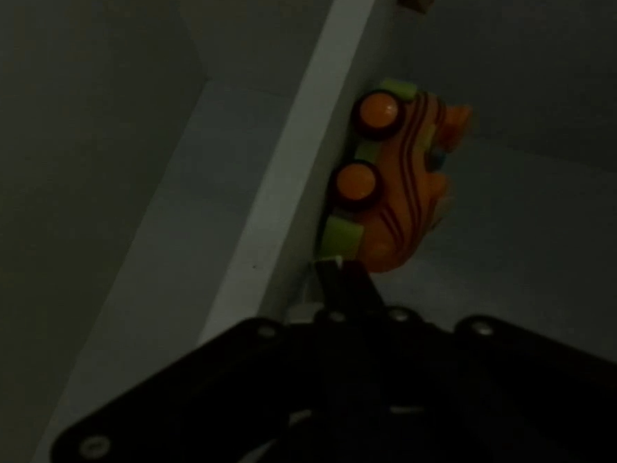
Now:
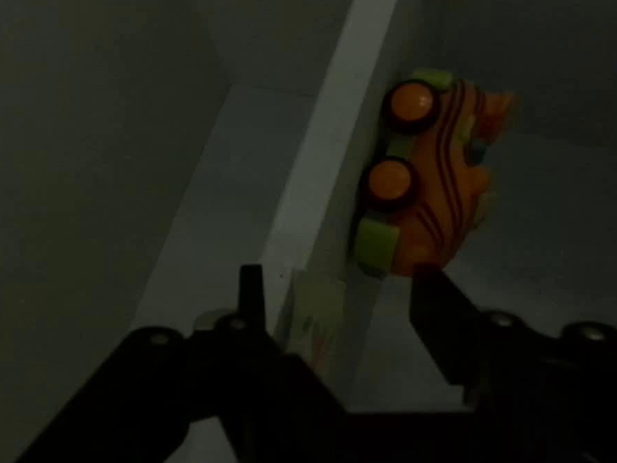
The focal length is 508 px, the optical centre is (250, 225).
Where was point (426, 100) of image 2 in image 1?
[392, 109]
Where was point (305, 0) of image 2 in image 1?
[283, 2]
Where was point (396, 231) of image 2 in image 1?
[361, 229]
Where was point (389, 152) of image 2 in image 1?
[357, 155]
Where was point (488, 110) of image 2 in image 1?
[448, 121]
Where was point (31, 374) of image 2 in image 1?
[2, 358]
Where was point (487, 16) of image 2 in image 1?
[454, 29]
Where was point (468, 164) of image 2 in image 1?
[428, 170]
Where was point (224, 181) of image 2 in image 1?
[198, 175]
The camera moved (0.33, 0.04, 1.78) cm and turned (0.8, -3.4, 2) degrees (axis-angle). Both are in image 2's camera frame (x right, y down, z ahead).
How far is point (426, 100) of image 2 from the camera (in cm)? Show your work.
In image 1: (392, 109)
Lens distortion: small
Corrected for the turn = (392, 109) rotated by (-0.8, 3.4, -2) degrees = (420, 109)
Parallax in y = 109 − 100 = 9 px, too small to triangulate
Depth ≈ 25.9 cm
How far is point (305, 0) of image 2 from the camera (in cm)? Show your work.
In image 1: (283, 2)
Lens distortion: small
Corrected for the turn = (283, 2) rotated by (-0.8, 3.4, -2) degrees = (305, 8)
Parallax in y = 8 − 0 = 8 px, too small to triangulate
Depth ≈ 52.4 cm
